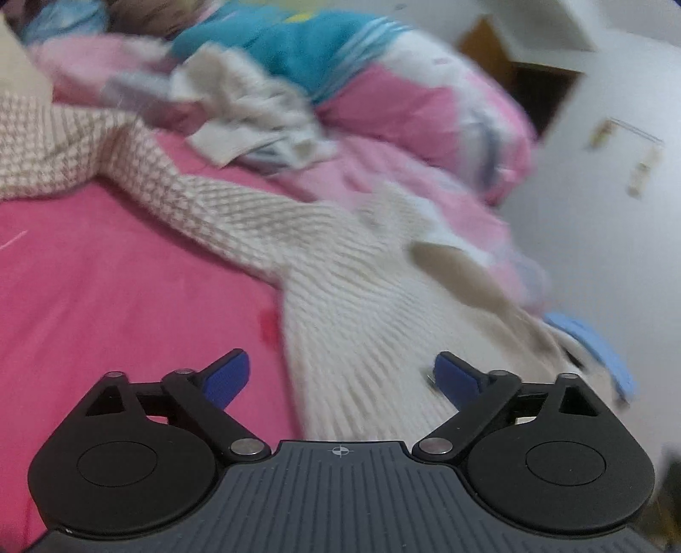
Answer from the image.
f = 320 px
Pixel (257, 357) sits 0.202 metres from the camera.
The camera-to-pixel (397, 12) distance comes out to 1.727 metres.
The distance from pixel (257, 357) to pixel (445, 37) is 2.748 metres.
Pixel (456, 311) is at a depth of 0.444 metres.
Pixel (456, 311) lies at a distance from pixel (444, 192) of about 0.313 metres.
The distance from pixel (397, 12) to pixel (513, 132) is 1.973 metres.
